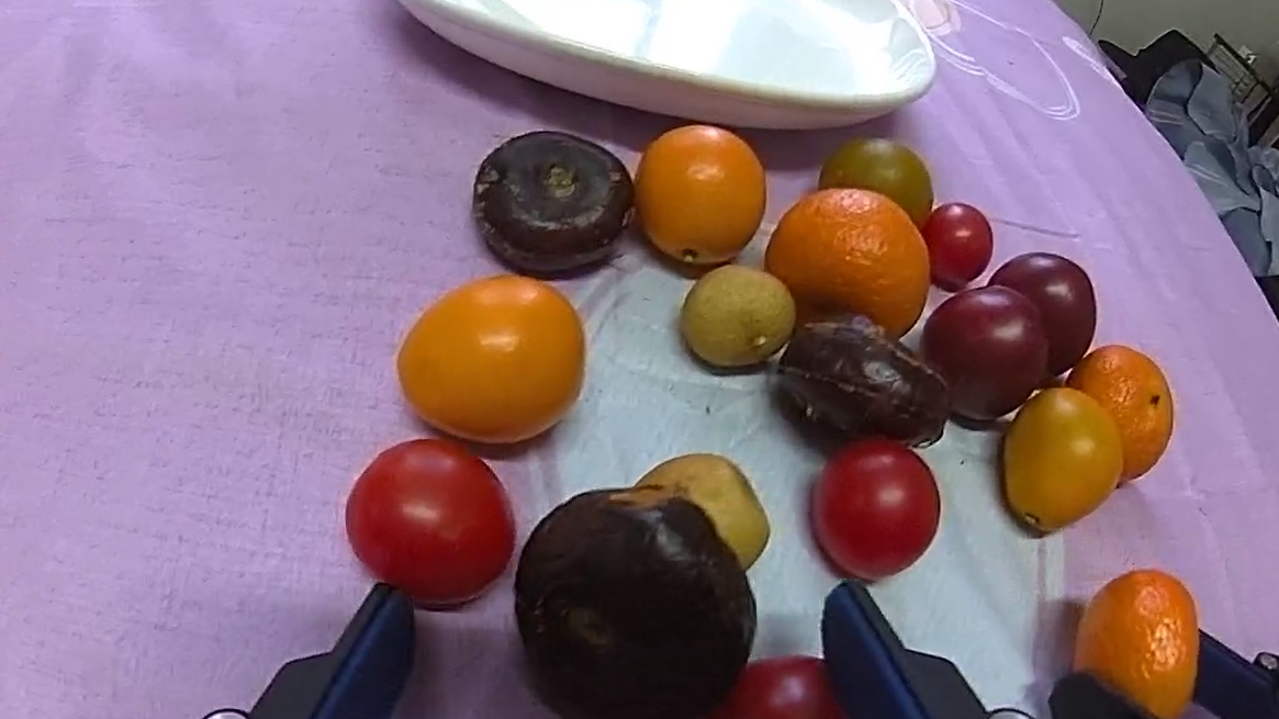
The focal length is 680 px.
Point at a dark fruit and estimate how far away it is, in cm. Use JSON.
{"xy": [634, 599], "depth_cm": 9.8}
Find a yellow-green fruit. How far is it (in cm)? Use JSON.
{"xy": [707, 480], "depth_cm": 13.0}
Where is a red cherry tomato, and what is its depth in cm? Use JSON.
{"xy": [426, 515], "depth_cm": 11.0}
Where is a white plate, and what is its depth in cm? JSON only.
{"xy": [658, 0], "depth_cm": 27.0}
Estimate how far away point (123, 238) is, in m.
0.149
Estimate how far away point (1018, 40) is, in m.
0.388
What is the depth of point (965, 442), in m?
0.179
